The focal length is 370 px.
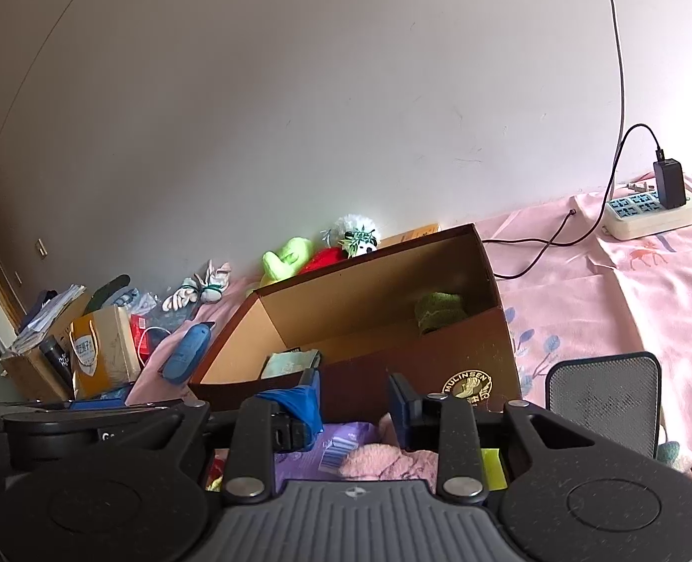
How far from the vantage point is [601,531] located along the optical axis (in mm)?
36

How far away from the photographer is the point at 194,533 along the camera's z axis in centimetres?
4.2

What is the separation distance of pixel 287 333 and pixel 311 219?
35.5cm

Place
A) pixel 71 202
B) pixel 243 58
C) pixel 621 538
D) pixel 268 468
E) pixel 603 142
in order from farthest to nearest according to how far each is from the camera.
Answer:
pixel 71 202, pixel 243 58, pixel 603 142, pixel 268 468, pixel 621 538

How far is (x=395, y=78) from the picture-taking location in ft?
2.054

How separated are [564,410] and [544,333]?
0.221 m

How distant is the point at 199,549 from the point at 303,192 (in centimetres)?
80.1

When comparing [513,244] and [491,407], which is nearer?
[491,407]

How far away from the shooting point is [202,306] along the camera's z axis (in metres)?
0.925

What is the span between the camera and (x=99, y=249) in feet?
3.688

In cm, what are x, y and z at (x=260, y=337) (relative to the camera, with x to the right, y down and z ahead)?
(-12.0, 7.8, 50.7)

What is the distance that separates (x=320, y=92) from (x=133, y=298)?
74.0 cm

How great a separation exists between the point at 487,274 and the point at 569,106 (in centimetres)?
48.4

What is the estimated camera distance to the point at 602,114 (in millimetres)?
527

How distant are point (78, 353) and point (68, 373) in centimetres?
13.4

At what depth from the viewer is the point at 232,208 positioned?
876 millimetres

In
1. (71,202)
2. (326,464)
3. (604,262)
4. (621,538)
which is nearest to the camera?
(621,538)

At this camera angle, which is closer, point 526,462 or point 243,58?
point 526,462

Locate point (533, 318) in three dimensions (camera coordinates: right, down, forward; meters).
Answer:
(0.218, 0.044, 0.393)

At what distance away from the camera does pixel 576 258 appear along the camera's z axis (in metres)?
0.449

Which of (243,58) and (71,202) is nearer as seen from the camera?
(243,58)

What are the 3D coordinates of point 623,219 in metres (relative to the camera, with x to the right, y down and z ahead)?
(0.398, -0.091, 0.419)

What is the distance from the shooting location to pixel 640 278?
347 mm
